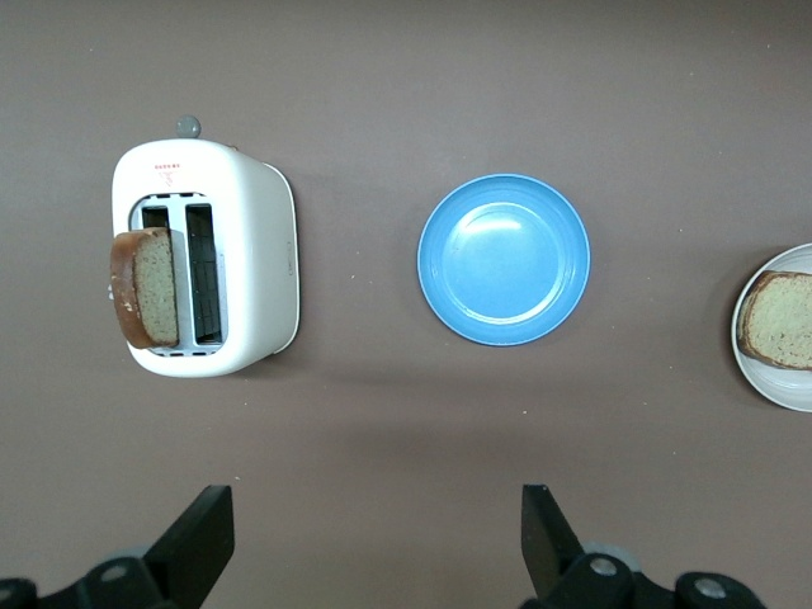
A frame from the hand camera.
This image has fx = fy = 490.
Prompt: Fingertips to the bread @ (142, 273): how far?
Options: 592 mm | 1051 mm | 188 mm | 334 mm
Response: 334 mm

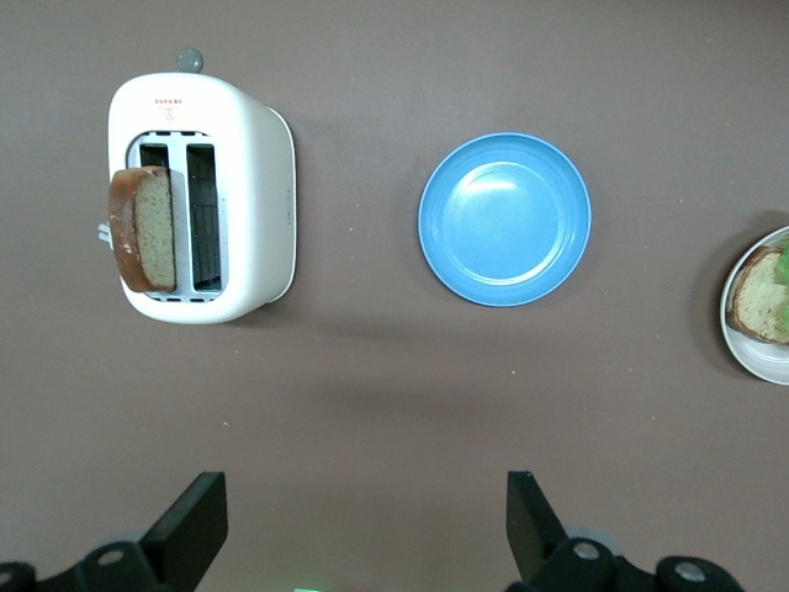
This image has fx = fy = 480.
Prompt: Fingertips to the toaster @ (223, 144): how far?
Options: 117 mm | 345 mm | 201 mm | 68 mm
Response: 345 mm

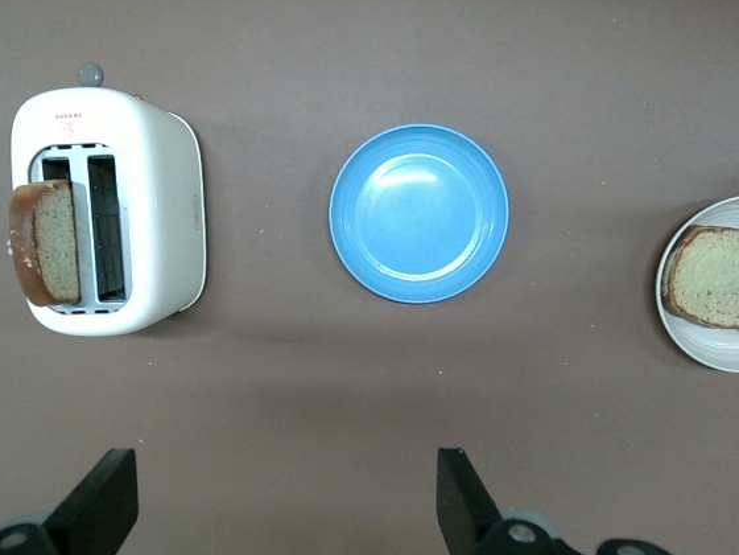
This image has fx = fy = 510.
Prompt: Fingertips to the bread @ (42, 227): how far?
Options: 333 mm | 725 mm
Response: 333 mm

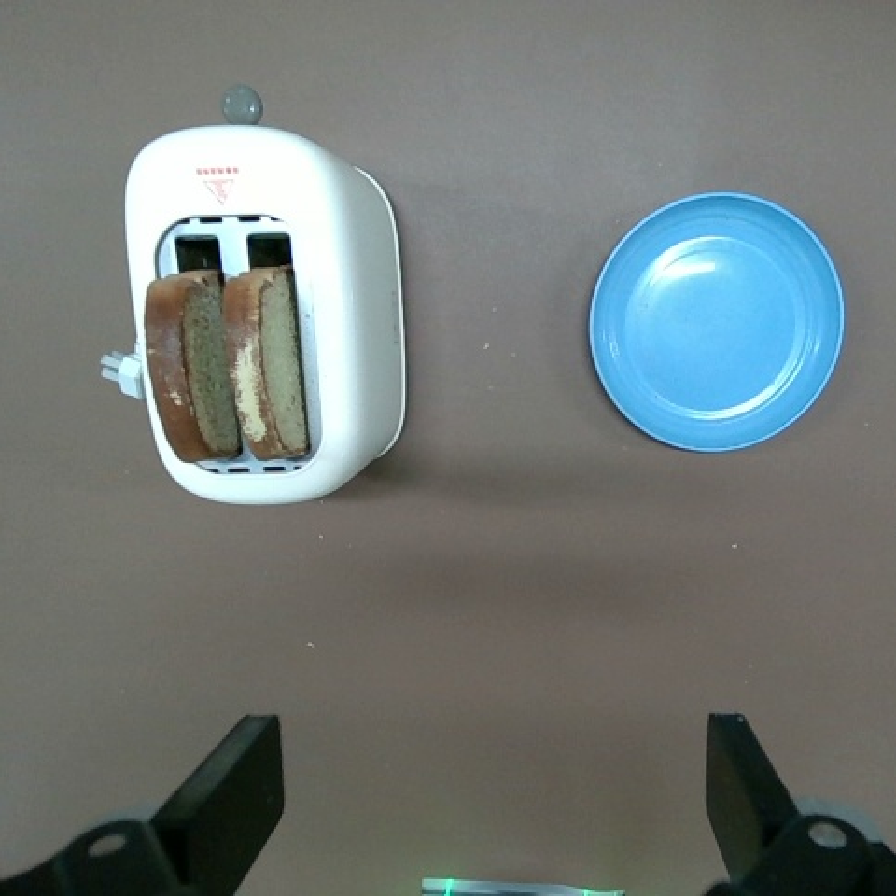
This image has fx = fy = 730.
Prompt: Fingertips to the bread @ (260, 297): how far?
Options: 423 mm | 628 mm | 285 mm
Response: 285 mm

